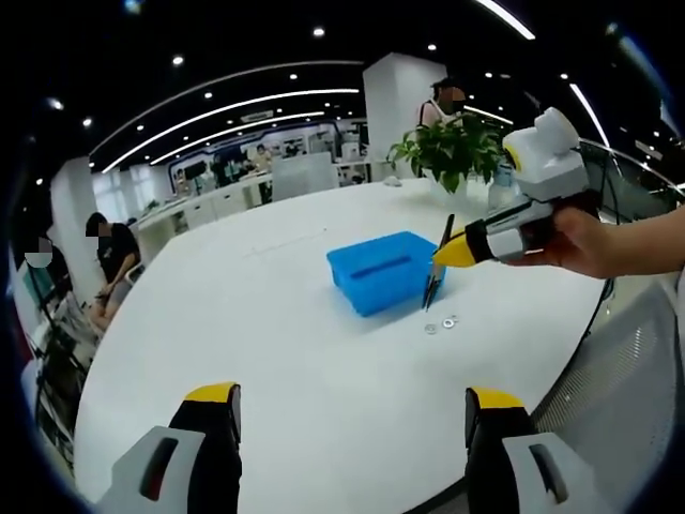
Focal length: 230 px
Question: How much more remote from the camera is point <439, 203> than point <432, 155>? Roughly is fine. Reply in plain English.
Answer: Subtracting the depth of point <432, 155> from that of point <439, 203> gives 5 inches.

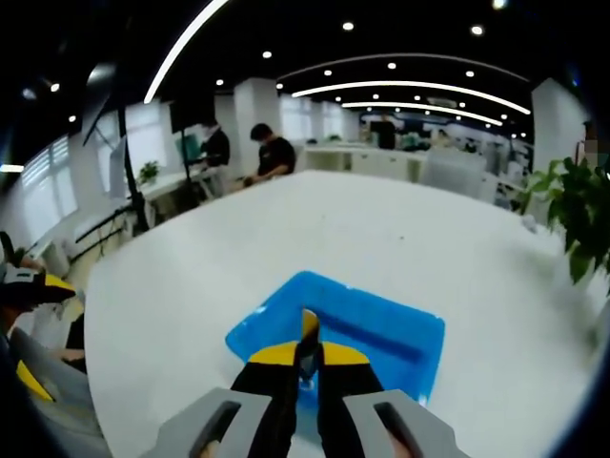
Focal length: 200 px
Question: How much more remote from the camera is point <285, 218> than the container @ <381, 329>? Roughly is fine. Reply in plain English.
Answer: Subtracting the depth of the container @ <381, 329> from that of point <285, 218> gives 13 inches.

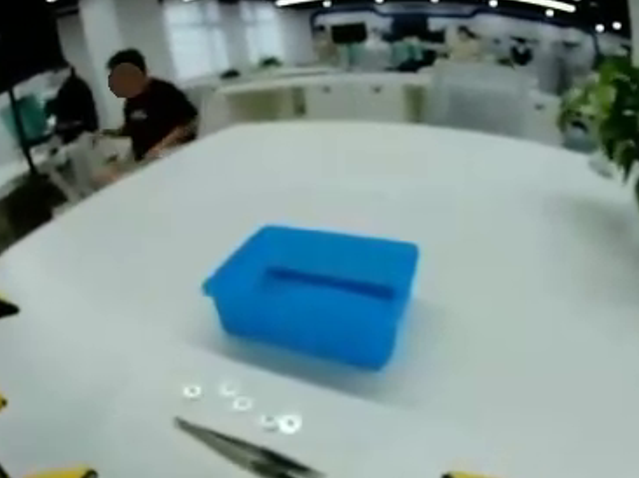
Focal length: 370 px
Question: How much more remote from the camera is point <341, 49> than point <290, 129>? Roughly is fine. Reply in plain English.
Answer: Subtracting the depth of point <290, 129> from that of point <341, 49> gives 143 inches.

